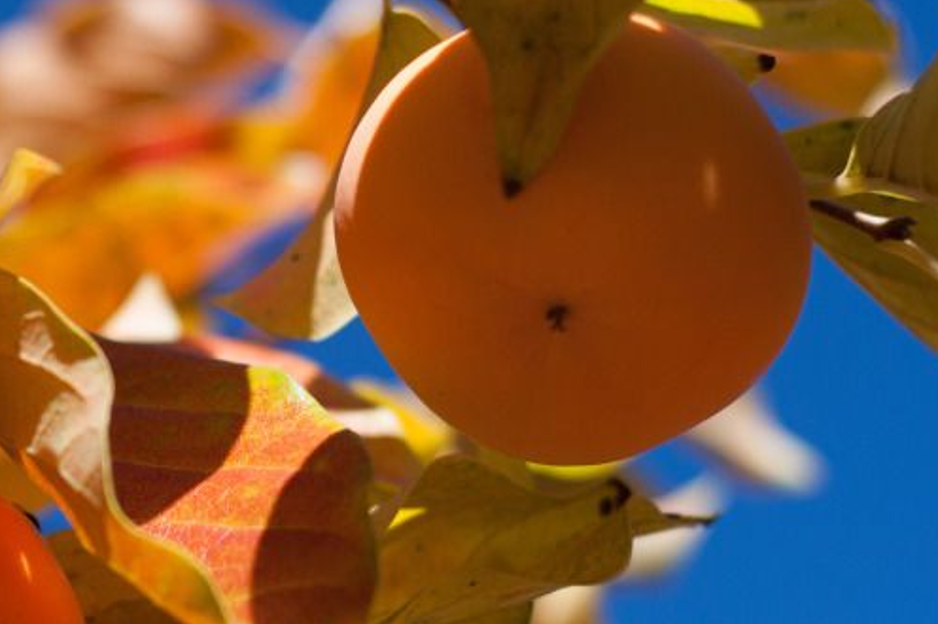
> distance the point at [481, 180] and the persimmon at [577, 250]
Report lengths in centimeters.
Estimated: 1.7 centimeters.
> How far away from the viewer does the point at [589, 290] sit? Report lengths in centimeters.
I'd say 45.7 centimeters.
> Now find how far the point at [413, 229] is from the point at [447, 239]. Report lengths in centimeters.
The distance is about 0.5 centimeters.
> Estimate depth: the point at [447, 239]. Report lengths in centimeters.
It's 46.1 centimeters away.
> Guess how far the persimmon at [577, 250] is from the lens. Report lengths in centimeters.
45.5 centimeters or so.
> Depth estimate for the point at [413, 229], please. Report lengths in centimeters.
Close to 46.3 centimeters.
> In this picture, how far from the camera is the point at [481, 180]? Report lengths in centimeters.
I'd say 45.7 centimeters.
